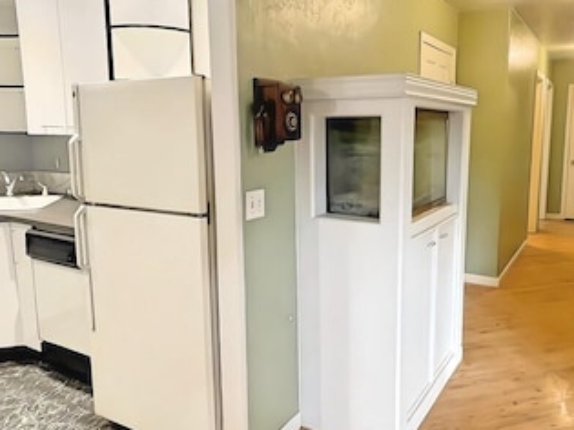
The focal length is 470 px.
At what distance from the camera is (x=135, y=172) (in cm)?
208

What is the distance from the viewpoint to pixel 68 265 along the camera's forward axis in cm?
277

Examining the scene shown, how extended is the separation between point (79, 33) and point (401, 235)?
2.36m

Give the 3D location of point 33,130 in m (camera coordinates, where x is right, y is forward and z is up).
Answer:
(-1.62, 3.39, 0.57)

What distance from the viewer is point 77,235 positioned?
7.86 feet

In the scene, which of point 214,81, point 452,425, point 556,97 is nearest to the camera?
point 214,81

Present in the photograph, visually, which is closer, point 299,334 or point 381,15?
point 299,334

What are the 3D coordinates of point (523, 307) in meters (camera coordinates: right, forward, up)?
(1.98, 3.62, -0.76)

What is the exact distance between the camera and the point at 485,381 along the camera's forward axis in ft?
8.54

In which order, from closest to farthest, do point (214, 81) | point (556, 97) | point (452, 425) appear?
point (214, 81) < point (452, 425) < point (556, 97)

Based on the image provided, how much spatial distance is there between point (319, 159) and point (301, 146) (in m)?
0.10

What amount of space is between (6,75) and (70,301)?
67.0 inches

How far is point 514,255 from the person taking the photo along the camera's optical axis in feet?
16.0

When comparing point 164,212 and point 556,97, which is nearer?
point 164,212

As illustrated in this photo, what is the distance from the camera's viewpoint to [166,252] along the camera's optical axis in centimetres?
205

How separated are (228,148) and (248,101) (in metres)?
0.20

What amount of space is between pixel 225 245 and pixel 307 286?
51 cm

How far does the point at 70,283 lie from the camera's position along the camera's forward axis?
2.80 m

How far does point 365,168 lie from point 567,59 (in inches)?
255

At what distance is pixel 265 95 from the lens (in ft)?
5.95

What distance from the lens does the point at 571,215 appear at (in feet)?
22.6

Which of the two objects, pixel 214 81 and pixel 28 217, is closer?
pixel 214 81

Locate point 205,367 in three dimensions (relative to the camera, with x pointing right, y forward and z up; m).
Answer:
(-0.31, 2.05, -0.63)
